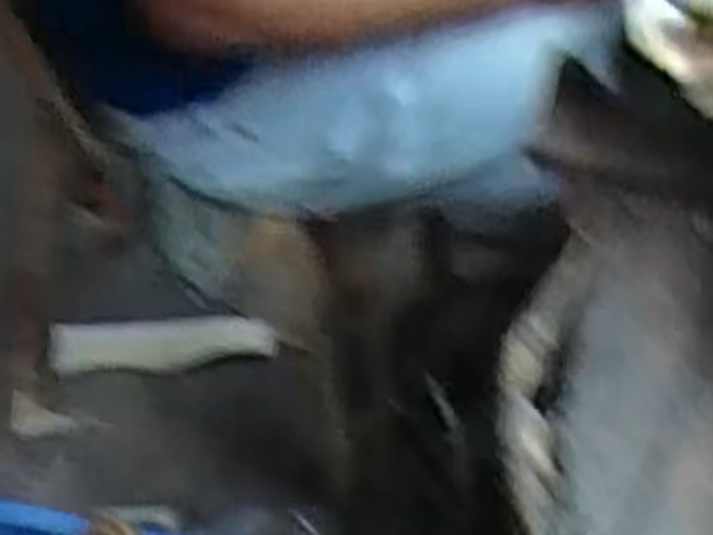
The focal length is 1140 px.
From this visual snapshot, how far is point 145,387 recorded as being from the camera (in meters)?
1.338

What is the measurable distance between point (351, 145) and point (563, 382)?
468 millimetres

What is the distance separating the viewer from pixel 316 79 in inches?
33.20

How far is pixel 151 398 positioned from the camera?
1318 mm

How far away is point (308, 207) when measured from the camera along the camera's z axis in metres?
0.945

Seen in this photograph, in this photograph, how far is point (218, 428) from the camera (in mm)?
1277

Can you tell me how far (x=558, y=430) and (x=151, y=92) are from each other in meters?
0.555

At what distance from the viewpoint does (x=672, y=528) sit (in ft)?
1.313

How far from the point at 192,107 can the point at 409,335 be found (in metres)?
0.600

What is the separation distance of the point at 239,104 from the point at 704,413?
51.4 cm

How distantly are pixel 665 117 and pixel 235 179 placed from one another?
45.0cm

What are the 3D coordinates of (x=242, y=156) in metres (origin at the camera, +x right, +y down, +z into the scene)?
(-0.089, -0.085, 0.910)

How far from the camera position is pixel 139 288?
1436mm

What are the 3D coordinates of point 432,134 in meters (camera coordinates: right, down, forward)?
(0.058, -0.100, 0.886)

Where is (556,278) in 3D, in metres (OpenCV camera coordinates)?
(0.089, 0.006, 0.508)

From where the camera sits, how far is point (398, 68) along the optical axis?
2.787ft

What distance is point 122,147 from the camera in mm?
939

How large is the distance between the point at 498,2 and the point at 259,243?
0.289 meters
